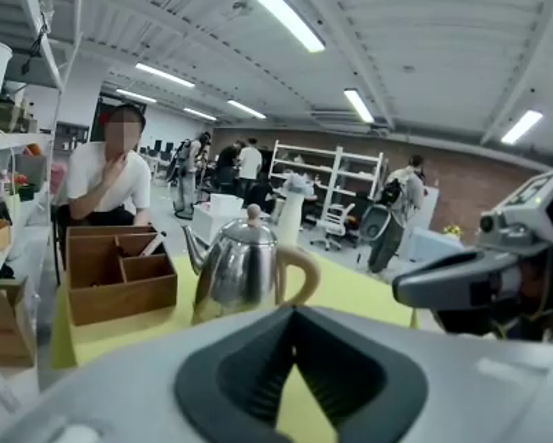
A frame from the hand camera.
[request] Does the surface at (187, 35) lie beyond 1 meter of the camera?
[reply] yep
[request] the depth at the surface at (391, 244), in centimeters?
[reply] The distance between the lens and the surface at (391, 244) is 241.0 centimeters.
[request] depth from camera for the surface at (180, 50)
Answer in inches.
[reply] The camera sees the surface at (180, 50) at a depth of 111.1 inches.
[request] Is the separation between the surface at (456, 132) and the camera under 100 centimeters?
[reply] nope
